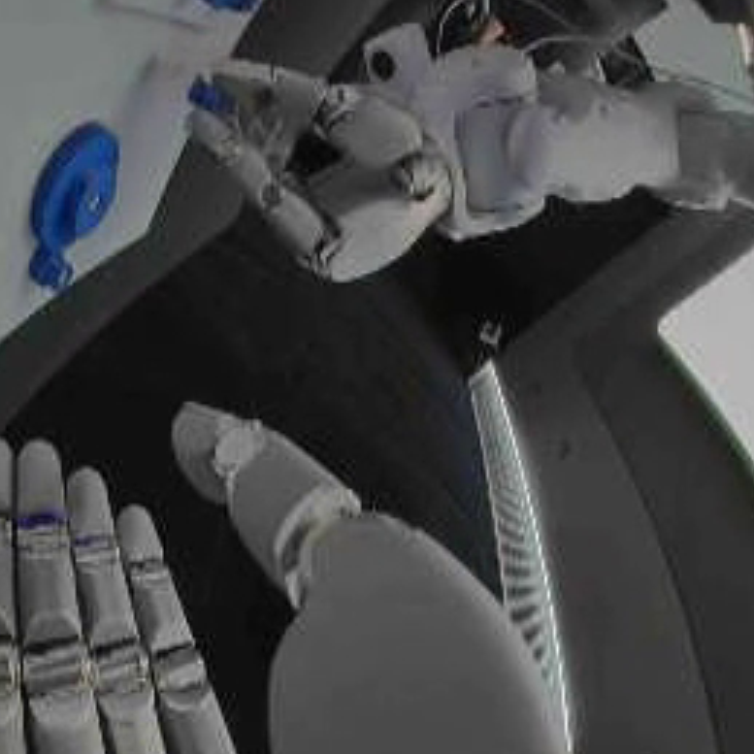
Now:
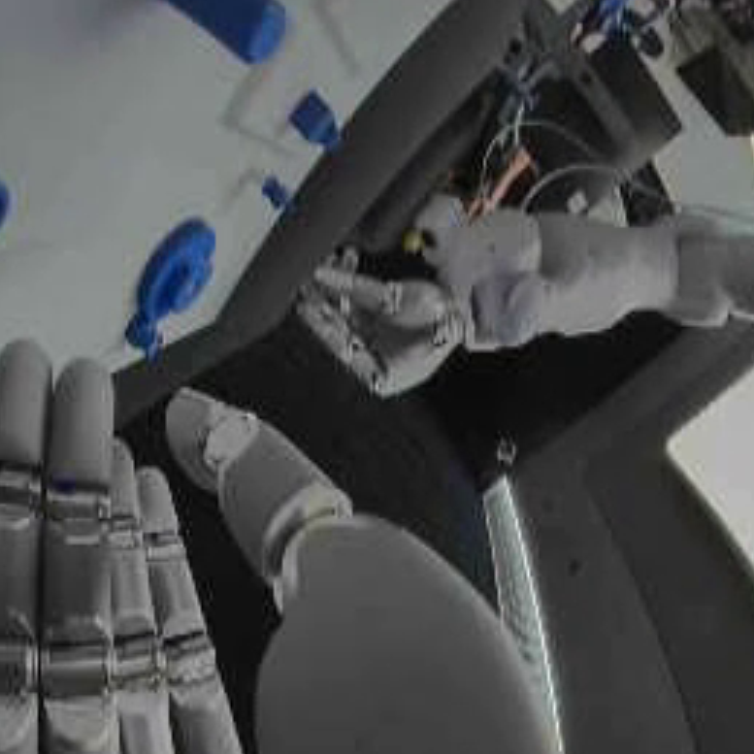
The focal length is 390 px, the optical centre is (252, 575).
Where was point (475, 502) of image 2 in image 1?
[461, 386]
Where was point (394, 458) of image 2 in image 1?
[373, 347]
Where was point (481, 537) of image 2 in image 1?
[468, 422]
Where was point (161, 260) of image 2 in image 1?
[51, 180]
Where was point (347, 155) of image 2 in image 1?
[284, 29]
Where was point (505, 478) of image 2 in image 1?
[490, 361]
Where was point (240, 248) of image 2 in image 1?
[157, 148]
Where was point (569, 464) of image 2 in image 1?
[555, 344]
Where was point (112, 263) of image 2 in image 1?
out of view
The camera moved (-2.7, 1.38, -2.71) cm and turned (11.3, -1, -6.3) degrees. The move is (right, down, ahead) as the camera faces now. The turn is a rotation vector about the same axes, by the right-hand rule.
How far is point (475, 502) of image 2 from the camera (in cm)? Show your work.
Same point in image 1: (461, 386)
Lens distortion: too large to triangulate
Estimated depth ≈ 253.2 cm
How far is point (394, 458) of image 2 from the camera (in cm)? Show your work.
Same point in image 1: (373, 347)
Lens distortion: too large to triangulate
Estimated depth ≈ 177.8 cm
